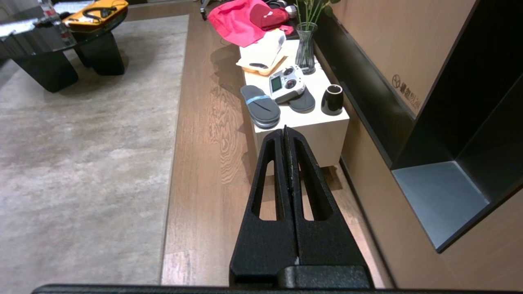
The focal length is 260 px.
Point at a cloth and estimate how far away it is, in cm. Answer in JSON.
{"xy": [269, 17], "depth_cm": 157.9}
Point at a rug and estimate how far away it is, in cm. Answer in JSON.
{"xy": [88, 135], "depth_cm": 165.8}
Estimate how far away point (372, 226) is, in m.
1.10
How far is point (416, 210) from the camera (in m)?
0.80
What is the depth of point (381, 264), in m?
1.04
